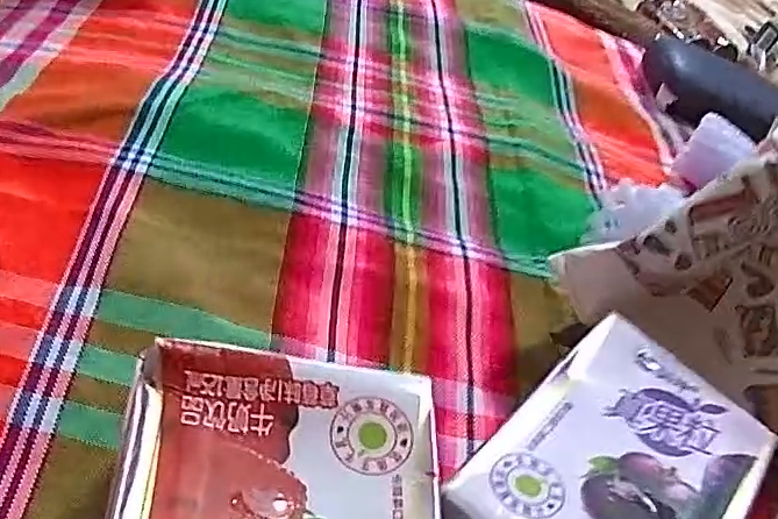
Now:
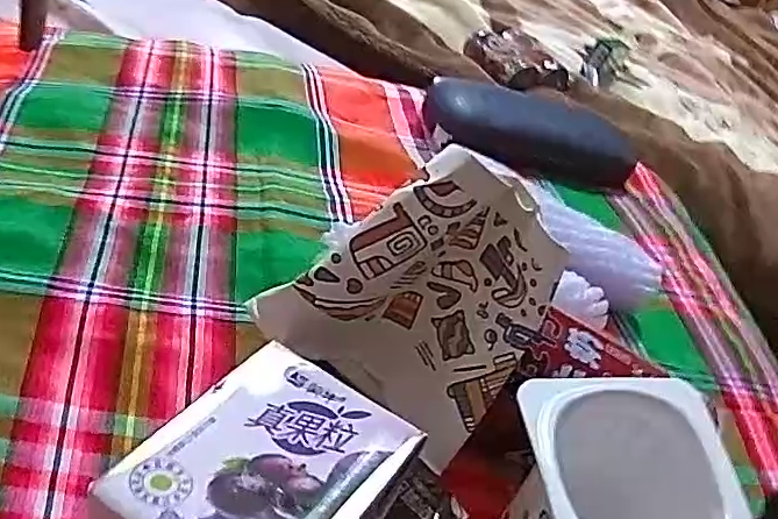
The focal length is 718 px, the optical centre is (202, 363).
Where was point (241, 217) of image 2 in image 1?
[493, 150]
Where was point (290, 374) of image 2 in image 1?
[637, 354]
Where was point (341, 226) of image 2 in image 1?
[594, 177]
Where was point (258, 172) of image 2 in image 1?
[500, 105]
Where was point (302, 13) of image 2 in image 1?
out of view
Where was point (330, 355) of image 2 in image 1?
[646, 327]
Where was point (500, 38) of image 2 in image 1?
[672, 6]
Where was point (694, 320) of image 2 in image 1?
out of view
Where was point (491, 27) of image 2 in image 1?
out of view
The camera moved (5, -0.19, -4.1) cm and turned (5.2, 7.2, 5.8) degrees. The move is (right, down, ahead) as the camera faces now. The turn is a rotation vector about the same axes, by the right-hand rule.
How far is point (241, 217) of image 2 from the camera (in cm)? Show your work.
Match in image 1: (493, 150)
Lens distortion: too large to triangulate
Estimated depth: about 28.8 cm
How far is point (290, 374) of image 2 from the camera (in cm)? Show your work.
Match in image 1: (637, 354)
Lens distortion: too large to triangulate
Estimated depth: about 18.5 cm
